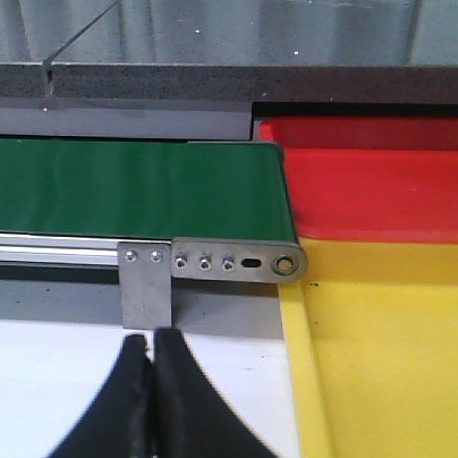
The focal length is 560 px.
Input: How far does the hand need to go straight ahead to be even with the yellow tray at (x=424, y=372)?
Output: around 18.1cm
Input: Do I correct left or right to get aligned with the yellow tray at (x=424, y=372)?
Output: right
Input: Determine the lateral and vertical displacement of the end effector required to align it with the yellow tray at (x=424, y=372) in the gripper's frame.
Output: right: 15.8cm, down: 12.7cm
